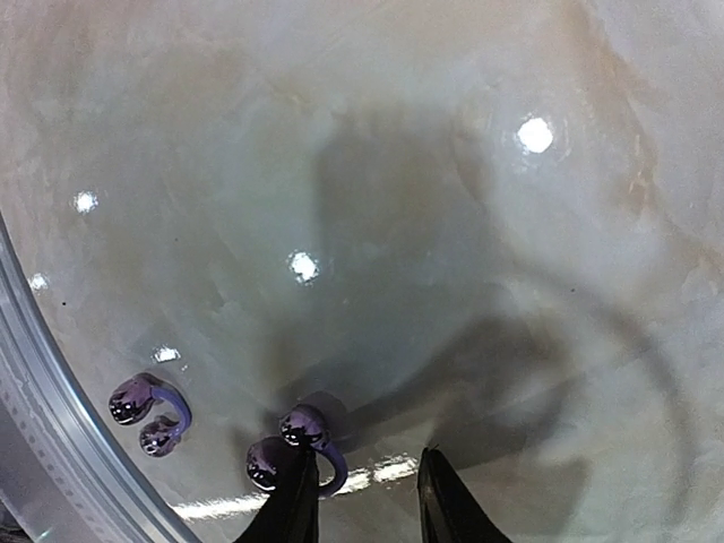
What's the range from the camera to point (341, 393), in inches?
The z-distance from the camera to point (341, 393) is 3.8in.
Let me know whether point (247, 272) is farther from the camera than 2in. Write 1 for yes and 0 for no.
1
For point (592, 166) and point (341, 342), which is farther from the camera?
Of point (592, 166) and point (341, 342), the one farther from the camera is point (341, 342).
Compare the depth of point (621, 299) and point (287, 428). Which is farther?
Comparing how far point (621, 299) and point (287, 428) are from the camera, the farther is point (287, 428).
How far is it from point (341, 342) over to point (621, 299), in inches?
Straight-line distance, point (341, 342) to point (621, 299): 2.6in.
